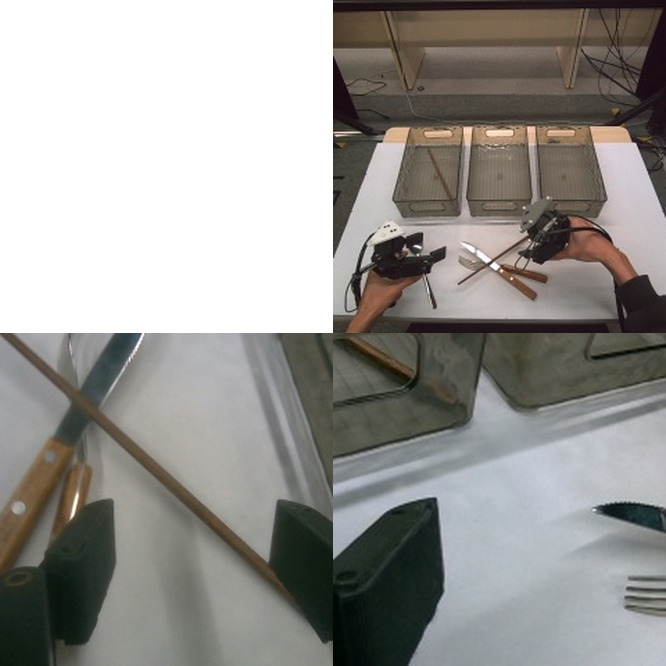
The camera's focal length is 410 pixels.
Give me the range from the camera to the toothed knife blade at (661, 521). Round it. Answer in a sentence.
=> The depth of the toothed knife blade at (661, 521) is 18 cm.
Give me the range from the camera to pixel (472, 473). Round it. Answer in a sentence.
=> The depth of pixel (472, 473) is 20 cm.
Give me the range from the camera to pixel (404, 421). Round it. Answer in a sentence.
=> The depth of pixel (404, 421) is 19 cm.
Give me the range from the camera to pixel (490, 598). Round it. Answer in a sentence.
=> The depth of pixel (490, 598) is 16 cm.
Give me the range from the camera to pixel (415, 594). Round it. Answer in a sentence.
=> The depth of pixel (415, 594) is 9 cm.
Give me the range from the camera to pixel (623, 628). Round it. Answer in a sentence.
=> The depth of pixel (623, 628) is 16 cm.
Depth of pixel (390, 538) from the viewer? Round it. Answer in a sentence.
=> The distance between the camera and pixel (390, 538) comes out to 8 cm.
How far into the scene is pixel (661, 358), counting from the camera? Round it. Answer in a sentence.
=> Pixel (661, 358) sits 26 cm from the camera.
